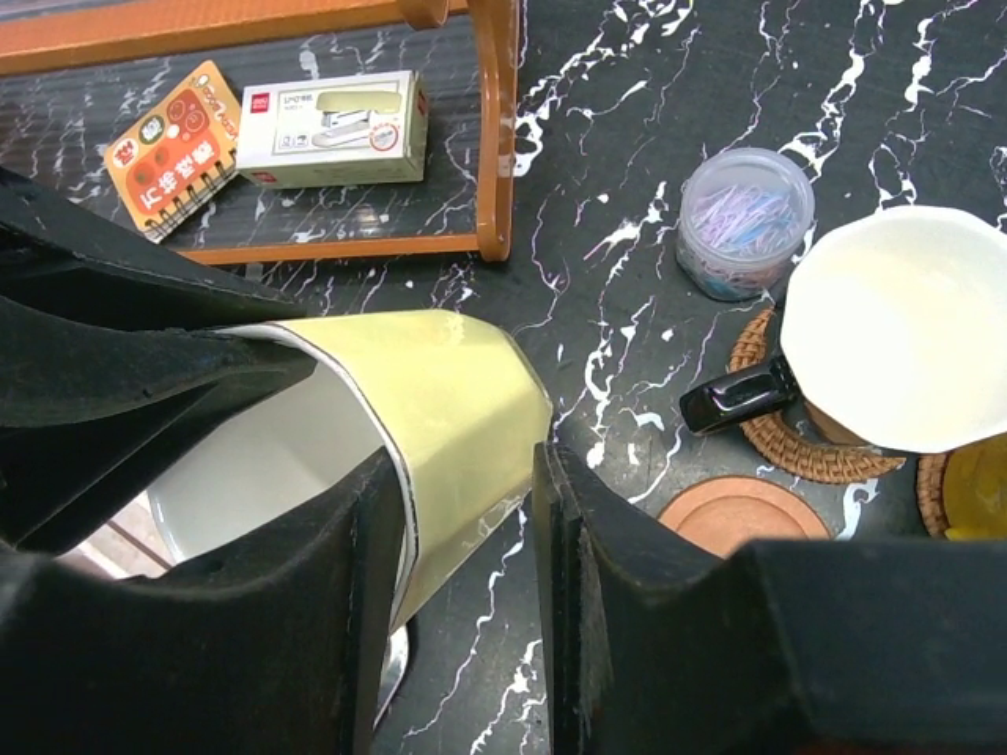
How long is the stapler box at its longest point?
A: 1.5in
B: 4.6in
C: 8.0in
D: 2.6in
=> B
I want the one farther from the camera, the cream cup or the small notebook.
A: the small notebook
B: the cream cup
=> A
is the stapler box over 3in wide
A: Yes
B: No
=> B
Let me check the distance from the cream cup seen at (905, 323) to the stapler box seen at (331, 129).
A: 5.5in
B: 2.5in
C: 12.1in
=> C
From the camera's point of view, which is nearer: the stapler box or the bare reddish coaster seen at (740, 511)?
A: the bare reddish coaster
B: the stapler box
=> A
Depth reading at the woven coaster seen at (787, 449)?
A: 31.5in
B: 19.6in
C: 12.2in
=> C
